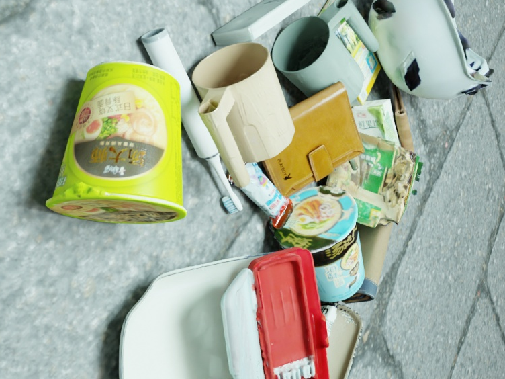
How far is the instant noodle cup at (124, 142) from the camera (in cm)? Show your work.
Endpoints: (115, 62), (115, 223)
Real size: about 13.9 cm
Size in pixels = 223 - 62 = 161 px
Focal length: about 620 px
Distance from the camera = focal length * real size / size in pixels = 620 * 13.9 / 161 = 53.5 cm
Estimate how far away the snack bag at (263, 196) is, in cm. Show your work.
Endpoints: (245, 165), (289, 216)
Real size: about 7.9 cm
Size in pixels = sqrt((289 - 245)^2 + (216 - 165)^2) = 67 px
Distance from the camera = focal length * real size / size in pixels = 620 * 7.9 / 67 = 73.1 cm
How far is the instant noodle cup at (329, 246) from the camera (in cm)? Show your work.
Endpoints: (321, 186), (321, 302)
Real size: about 14.7 cm
Size in pixels = 302 - 186 = 116 px
Distance from the camera = focal length * real size / size in pixels = 620 * 14.7 / 116 = 78.6 cm
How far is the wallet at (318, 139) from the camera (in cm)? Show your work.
Endpoints: (263, 166), (353, 117)
Real size: about 12.8 cm
Size in pixels = sqrt((353 - 263)^2 + (166 - 117)^2) = 102 px
Distance from the camera = focal length * real size / size in pixels = 620 * 12.8 / 102 = 77.8 cm
